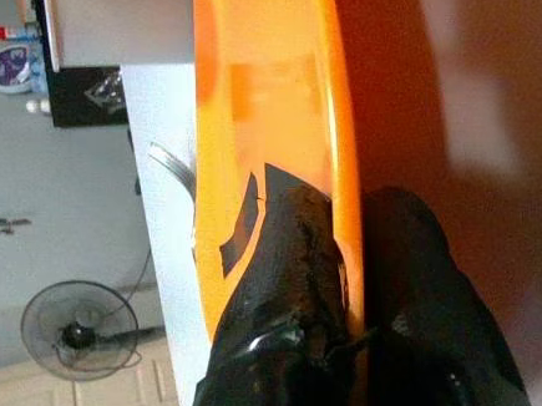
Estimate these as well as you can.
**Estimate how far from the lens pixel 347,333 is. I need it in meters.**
0.06 metres

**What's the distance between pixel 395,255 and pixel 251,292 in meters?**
0.02 metres

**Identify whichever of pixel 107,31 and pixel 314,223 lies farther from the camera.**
Pixel 107,31

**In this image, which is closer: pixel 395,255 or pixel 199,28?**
Pixel 395,255

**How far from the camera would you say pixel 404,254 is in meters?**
0.07 metres

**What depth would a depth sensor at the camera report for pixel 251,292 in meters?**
0.07 metres

